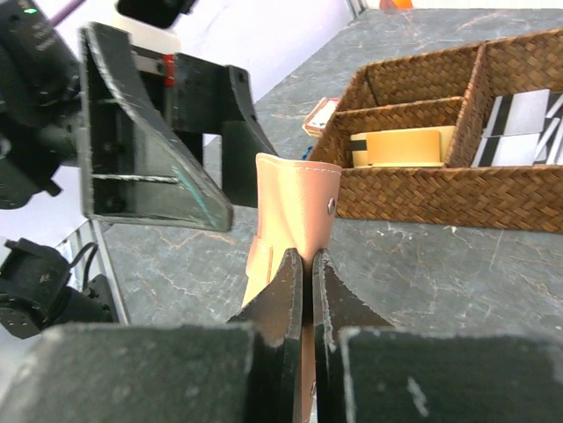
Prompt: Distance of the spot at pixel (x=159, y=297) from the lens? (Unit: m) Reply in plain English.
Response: Seen from the camera, the spot at pixel (x=159, y=297) lies at a depth of 0.512 m.

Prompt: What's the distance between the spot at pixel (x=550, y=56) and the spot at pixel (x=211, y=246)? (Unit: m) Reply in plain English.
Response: Between the spot at pixel (x=550, y=56) and the spot at pixel (x=211, y=246), the distance is 0.453 m.

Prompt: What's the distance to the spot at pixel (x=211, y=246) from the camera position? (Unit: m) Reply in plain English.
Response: The camera depth at the spot at pixel (x=211, y=246) is 0.527 m.

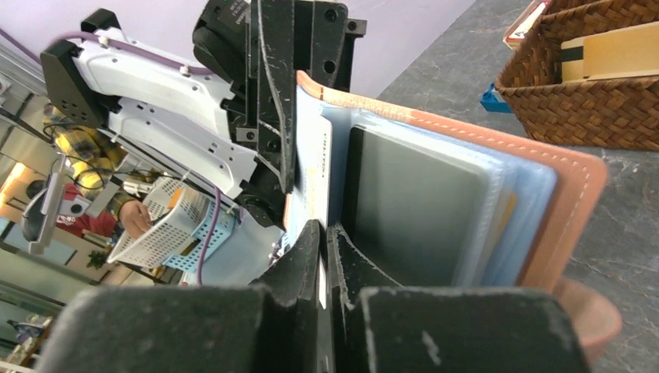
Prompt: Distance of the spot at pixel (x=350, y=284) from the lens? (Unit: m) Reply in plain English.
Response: Seen from the camera, the spot at pixel (x=350, y=284) lies at a depth of 0.078 m.

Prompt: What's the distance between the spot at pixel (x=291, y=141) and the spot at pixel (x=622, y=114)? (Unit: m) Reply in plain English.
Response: Between the spot at pixel (x=291, y=141) and the spot at pixel (x=622, y=114), the distance is 0.251 m.

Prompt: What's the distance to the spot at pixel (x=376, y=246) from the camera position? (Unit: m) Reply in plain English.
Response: The camera depth at the spot at pixel (x=376, y=246) is 0.128 m.

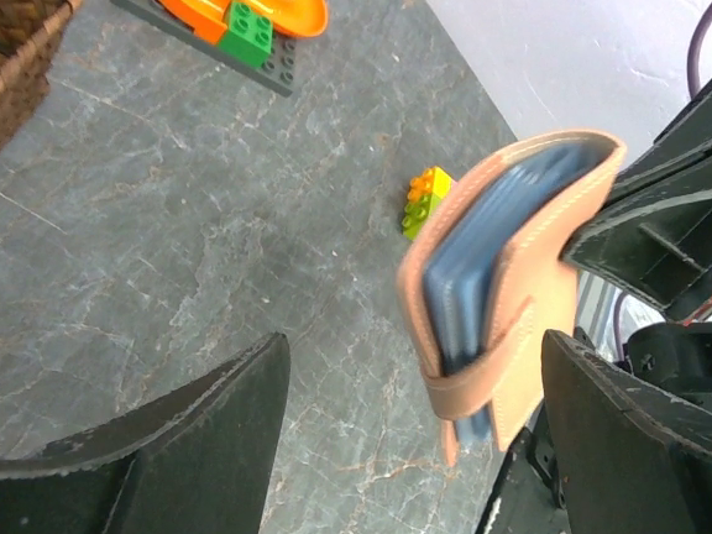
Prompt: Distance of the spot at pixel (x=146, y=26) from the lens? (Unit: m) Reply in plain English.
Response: Seen from the camera, the spot at pixel (x=146, y=26) lies at a depth of 0.361 m.

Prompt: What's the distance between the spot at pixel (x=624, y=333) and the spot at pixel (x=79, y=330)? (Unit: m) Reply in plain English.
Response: Between the spot at pixel (x=624, y=333) and the spot at pixel (x=79, y=330), the distance is 0.613 m.

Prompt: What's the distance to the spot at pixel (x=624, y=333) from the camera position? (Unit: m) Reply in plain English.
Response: The camera depth at the spot at pixel (x=624, y=333) is 0.650 m.

